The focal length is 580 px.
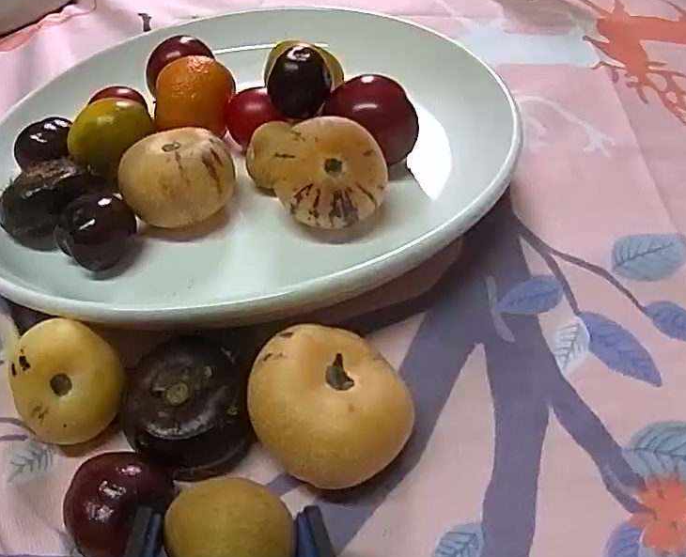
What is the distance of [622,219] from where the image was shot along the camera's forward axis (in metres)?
0.23

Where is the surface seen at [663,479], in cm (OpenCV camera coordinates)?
(10.0, 5.4, 14.9)

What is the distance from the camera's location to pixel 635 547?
135 millimetres

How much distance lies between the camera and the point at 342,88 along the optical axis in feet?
0.77

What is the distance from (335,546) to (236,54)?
0.29 m

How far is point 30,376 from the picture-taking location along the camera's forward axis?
149mm

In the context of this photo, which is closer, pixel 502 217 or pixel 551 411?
pixel 551 411

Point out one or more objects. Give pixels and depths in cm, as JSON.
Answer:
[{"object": "white oval plate", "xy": [466, 91], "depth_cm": 26.7}, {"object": "small yellow-brown fruit", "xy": [228, 539], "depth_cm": 10.2}, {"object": "dark mangosteen", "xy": [189, 408], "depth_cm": 15.3}, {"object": "large yellow fruit", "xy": [330, 406], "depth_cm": 14.3}, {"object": "dark red plum", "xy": [114, 504], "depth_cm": 13.1}]

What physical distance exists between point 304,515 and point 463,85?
22.5cm

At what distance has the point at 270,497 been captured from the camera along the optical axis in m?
0.11

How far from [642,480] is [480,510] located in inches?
2.08

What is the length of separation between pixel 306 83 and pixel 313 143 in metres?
0.04

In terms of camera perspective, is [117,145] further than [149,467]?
Yes

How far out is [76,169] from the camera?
0.732ft

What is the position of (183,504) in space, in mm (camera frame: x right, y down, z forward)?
(-32, 46, 108)

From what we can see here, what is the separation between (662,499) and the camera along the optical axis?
14.4 cm

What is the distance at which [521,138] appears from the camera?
219 mm

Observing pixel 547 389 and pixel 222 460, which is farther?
pixel 547 389
